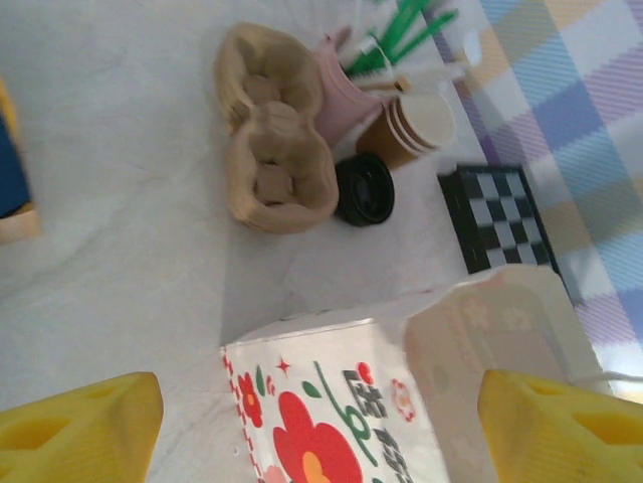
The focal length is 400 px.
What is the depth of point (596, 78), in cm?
62.4
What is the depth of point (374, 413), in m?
0.195
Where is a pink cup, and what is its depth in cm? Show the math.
Location: (347, 106)
Edges: (317, 48), (356, 123)
Apparent span = sqrt((356 - 317)**2 + (123 - 48)**2) = 85 px
Real span ~ 9.2 cm
Depth = focal length * real span / apparent span = 400 * 9.2 / 85 = 43.3 cm
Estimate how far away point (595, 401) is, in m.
0.072
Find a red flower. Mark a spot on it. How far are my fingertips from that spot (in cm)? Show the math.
Where the fingertips would meet: at (319, 392), depth ~ 9.3 cm
Red flower: at (251, 399), depth ~ 32.9 cm
Forward = object depth - fingertip depth = 32.9 - 9.3 = 23.6 cm
Right of the fingertips ~ -5.4 cm
Down from the fingertips ~ 9.6 cm
Distance = sqrt(forward**2 + right**2 + down**2) = sqrt(23.6**2 + (-5.4)**2 + 9.6**2) = 26.0 cm
